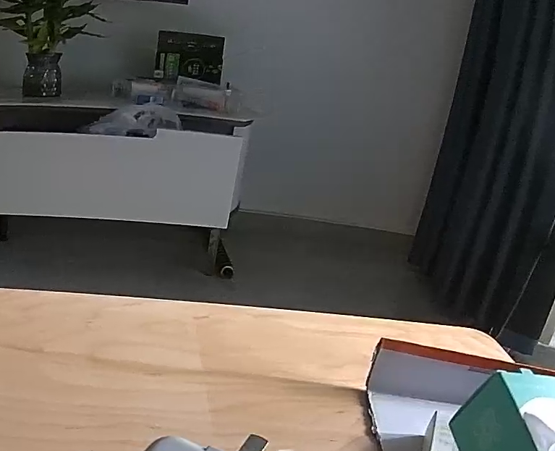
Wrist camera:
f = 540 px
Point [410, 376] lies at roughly forty-three centimetres from the camera.
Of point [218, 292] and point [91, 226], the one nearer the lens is point [218, 292].
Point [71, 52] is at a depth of one hundred forty-three centimetres.
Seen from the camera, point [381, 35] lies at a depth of one hundred sixty centimetres.
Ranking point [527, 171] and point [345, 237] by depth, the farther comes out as point [345, 237].
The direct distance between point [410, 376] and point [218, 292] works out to ninety-seven centimetres.
